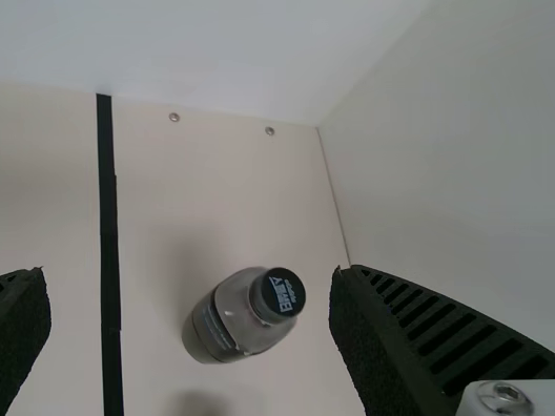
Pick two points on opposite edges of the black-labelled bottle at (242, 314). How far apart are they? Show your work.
Physical size: about 6.4 cm
Opposite edges: (220, 283), (268, 348)
Apparent size = sqrt((268 - 220)^2 + (348 - 283)^2) = 81 px
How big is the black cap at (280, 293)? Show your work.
Physical size: about 4.1 cm
Opposite edges: (252, 304), (302, 285)
Apparent size = sqrt((302 - 252)^2 + (304 - 285)^2) = 53 px
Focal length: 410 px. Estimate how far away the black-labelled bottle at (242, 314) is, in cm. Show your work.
Distance = focal length * physical size / apparent size = 410 * 6.4 / 81 = 32.4 cm
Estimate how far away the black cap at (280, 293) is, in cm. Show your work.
Distance = focal length * physical size / apparent size = 410 * 4.1 / 53 = 31.7 cm
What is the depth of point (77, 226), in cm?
43.5
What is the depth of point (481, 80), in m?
0.387
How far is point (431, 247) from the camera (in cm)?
43.8
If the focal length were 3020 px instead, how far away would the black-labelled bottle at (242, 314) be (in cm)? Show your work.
Distance = focal length * physical size / apparent size = 3020 * 6.4 / 81 = 238.6 cm
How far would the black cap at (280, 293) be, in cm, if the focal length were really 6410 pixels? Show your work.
Distance = focal length * physical size / apparent size = 6410 * 4.1 / 53 = 495.9 cm
